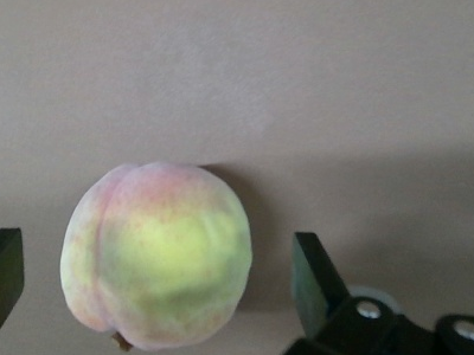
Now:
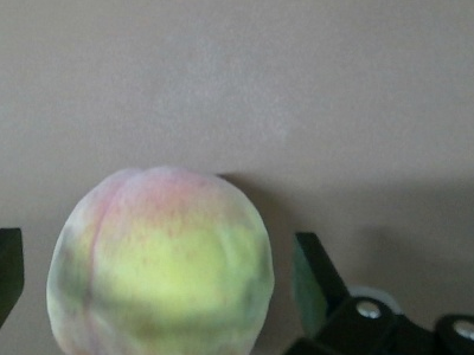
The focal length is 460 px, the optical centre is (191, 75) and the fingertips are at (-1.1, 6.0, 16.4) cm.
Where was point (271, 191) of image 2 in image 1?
[251, 178]
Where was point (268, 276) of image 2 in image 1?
[246, 252]
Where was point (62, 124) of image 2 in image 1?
[64, 123]
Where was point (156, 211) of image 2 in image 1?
[150, 202]
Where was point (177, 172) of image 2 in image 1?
[167, 167]
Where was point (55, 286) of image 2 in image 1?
[67, 266]
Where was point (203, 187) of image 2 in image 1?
[189, 180]
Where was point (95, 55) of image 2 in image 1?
[91, 60]
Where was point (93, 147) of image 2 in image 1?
[92, 143]
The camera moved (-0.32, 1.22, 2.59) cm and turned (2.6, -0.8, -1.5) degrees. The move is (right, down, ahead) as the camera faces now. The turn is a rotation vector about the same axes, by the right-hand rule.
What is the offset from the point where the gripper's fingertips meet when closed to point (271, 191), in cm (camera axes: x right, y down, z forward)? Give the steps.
Match in image 1: (251, 178)
Lens distortion: small
Corrected for the turn = (251, 178) rotated by (-2.6, 0.8, 1.5) degrees = (255, 202)
Disparity in x = 255 − 271 = -16 px
Pixels from centre = 255 − 191 = 64 px
Depth = (focal length × move right − pixels from centre × move ahead) / disparity = (460 × (-0.32) − 64 × 2.59) / (-16) = (-147.2 − 165.76) / (-16) = -312.96 / (-16) = 19.6 cm
Right of the camera = (x − centre x) × depth / focal length = (271 − 191) × 19.6 / 460 = 3.4 cm
Down from the camera = (y − centre y) × depth / focal length = (191 − 75) × 19.6 / 460 = 4.9 cm
Offset = (right, down, depth) − fingertips = (3.4, 4.9, 19.6) − (-1.1, 6.0, 16.4) = (4.5, -1.1, 3.2) cm
Between the fingers? no
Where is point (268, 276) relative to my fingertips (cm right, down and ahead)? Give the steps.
Match in image 1: (246, 252)
Lens distortion: small
Corrected for the turn = (246, 252) rotated by (-2.6, 0.8, 1.5) degrees = (249, 278)
Disparity in x = 249 − 268 = -19 px
Pixels from centre = 249 − 191 = 58 px
Depth = (focal length × move right − pixels from centre × move ahead) / disparity = (460 × (-0.32) − 58 × 2.59) / (-19) = (-147.2 − 150.22) / (-19) = -297.42 / (-19) = 15.7 cm
Right of the camera = (x − centre x) × depth / focal length = (268 − 191) × 15.7 / 460 = 2.6 cm
Down from the camera = (y − centre y) × depth / focal length = (276 − 75) × 15.7 / 460 = 6.9 cm
Offset = (right, down, depth) − fingertips = (2.6, 6.9, 15.7) − (-1.1, 6.0, 16.4) = (3.7, 0.9, -0.7) cm
Between the fingers? maybe
